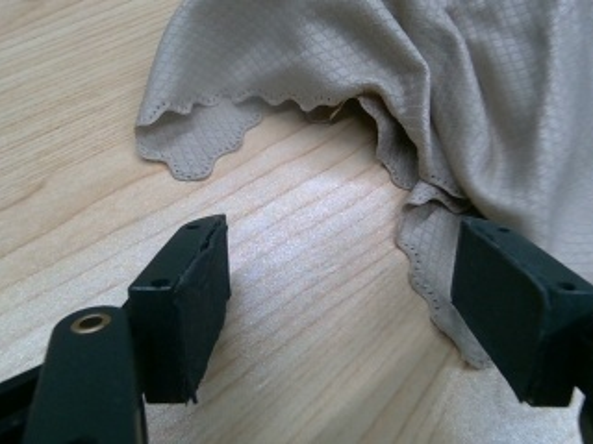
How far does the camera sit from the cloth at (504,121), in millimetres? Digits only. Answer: 119
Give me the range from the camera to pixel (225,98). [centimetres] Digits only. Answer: 14.5
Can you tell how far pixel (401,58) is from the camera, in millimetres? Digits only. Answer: 123
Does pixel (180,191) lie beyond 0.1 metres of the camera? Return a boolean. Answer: true
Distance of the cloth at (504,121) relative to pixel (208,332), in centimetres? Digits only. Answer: 10.3
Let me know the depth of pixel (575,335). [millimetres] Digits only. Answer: 63
